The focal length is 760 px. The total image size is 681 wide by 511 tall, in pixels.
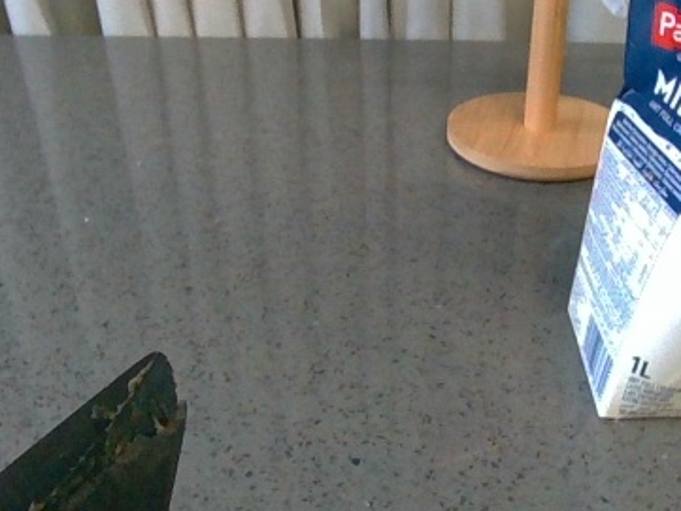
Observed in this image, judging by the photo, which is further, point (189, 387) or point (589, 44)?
point (589, 44)

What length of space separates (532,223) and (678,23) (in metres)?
0.194

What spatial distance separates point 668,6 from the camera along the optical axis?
0.793 ft

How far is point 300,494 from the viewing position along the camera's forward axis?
10.79 inches

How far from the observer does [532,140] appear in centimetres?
48.6

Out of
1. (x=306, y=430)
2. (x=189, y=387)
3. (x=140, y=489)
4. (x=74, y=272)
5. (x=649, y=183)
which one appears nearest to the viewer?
(x=140, y=489)

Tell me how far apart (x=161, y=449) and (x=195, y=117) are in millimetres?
494

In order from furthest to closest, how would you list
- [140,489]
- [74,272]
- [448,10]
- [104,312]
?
[448,10] > [74,272] > [104,312] > [140,489]

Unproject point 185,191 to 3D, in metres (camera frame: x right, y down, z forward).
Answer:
(-0.093, -0.040, 0.468)

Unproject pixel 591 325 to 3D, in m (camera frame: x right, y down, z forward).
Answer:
(0.108, 0.030, 0.318)

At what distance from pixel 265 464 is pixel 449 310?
0.396 ft

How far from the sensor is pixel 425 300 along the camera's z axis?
36.8 centimetres

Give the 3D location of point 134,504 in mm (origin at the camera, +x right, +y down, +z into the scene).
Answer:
(-23, 28, 90)

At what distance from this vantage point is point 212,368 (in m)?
0.333

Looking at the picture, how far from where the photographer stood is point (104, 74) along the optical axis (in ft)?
2.114

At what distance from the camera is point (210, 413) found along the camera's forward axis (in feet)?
1.018

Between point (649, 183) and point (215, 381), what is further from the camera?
point (215, 381)

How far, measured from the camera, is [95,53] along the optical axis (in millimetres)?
691

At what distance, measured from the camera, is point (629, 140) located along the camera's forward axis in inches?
11.05

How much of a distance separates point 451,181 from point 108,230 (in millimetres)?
204

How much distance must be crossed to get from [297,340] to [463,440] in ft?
0.302

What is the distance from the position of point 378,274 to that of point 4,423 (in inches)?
6.99

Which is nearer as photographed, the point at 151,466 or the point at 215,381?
the point at 151,466
